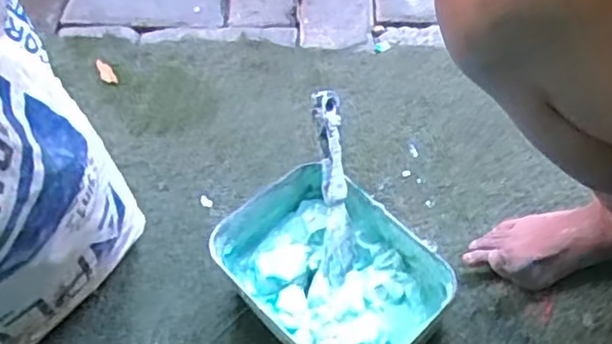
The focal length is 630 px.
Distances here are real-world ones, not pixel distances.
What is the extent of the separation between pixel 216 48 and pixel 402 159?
0.996 feet

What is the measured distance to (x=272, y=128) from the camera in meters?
0.76

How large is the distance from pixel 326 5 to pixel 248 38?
12.8 cm

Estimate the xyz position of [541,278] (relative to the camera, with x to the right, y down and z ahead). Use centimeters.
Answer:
(22.8, 10.4, 58.0)

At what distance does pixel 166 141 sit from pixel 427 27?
37.7cm

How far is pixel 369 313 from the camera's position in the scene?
55.8 centimetres

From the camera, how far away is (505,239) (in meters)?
0.60

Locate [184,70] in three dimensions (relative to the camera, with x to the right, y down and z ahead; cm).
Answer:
(-14.5, -12.6, 82.9)

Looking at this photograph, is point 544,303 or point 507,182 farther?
point 507,182

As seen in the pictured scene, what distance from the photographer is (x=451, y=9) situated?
1.056 feet

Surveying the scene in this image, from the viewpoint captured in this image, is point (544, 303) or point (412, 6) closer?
point (544, 303)

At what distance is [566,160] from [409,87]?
1.337ft

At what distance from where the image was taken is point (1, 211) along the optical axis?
1.378 feet

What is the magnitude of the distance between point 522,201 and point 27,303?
459 mm

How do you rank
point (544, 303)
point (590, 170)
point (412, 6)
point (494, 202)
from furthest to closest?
point (412, 6), point (494, 202), point (544, 303), point (590, 170)

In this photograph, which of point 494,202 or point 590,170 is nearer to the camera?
point 590,170

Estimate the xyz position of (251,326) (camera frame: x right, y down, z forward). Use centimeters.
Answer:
(-4.6, 14.3, 60.3)

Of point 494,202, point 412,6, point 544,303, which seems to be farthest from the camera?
point 412,6

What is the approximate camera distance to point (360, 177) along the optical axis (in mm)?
695

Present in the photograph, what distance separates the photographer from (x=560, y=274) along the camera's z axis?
57.8 centimetres

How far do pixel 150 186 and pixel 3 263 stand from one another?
10.58 inches

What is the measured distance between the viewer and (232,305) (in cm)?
61.8

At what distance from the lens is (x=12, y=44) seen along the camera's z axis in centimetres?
46.2
